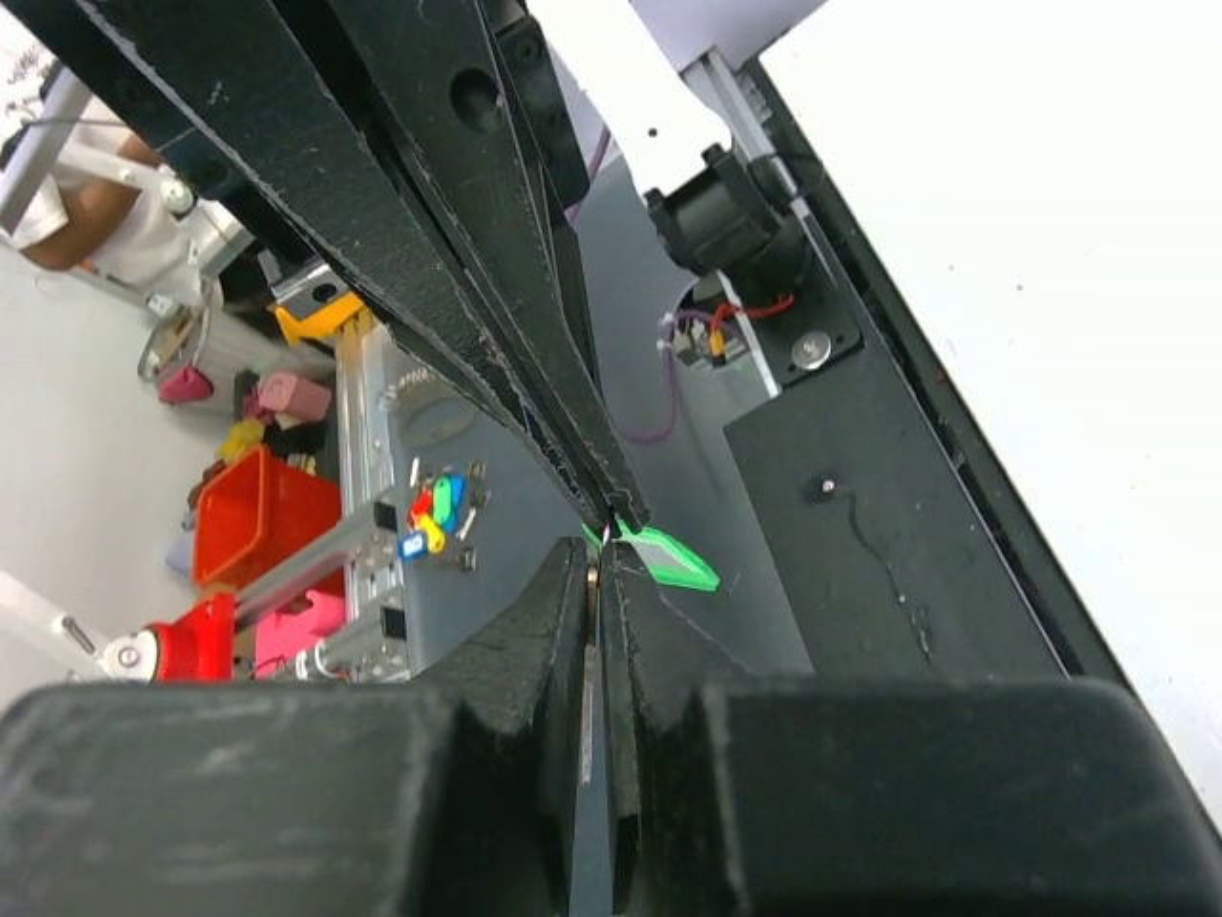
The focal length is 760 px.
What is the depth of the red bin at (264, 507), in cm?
186.3
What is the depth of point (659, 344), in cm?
64.9
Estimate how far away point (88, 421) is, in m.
2.285
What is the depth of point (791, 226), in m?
0.549
